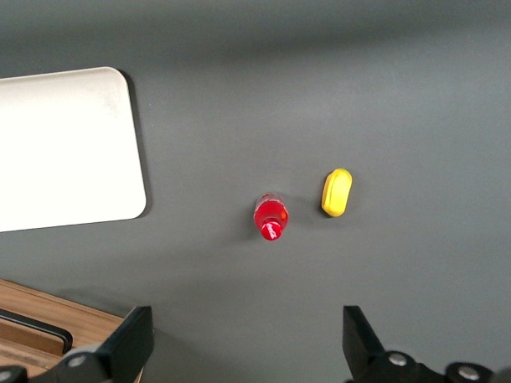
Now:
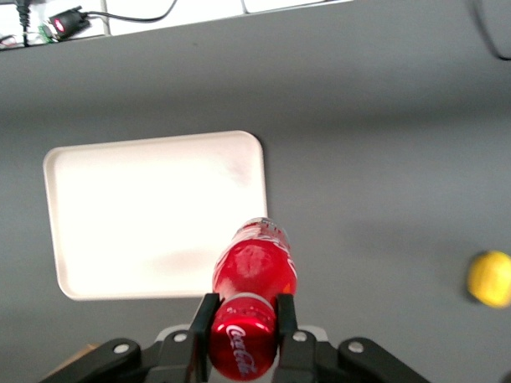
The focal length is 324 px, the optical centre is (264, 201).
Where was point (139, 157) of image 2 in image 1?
[15, 95]
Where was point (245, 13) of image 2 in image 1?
out of view
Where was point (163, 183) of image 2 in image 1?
[42, 120]
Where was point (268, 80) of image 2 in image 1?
[129, 18]
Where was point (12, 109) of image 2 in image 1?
out of view
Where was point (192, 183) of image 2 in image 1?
[68, 118]
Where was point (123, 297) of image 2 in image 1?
[16, 228]
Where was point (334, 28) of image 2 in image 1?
out of view
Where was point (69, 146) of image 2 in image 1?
out of view
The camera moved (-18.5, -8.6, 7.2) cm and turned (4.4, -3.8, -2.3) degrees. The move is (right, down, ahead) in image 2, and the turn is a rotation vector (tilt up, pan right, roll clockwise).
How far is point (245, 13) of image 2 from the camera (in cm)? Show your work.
Match in image 1: out of view, so can't triangulate
Depth ≈ 50.2 cm
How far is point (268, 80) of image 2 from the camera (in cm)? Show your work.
Match in image 1: (129, 18)
Lens distortion: small
Without the rotation = (129, 18) rotated by (-4.4, 3.8, 2.3) degrees = (165, 49)
Shift in x = 165 - 268 = -103 px
Pixels from centre = 165 - 264 = -99 px
Depth = (focal length · move right - pixels from centre · move ahead) / shift = (324 · (-18.5) - (-99) · 7.2) / (-103) = (-5994 - (-712.8)) / (-103) = -5281.2 / (-103) = 51.3 cm
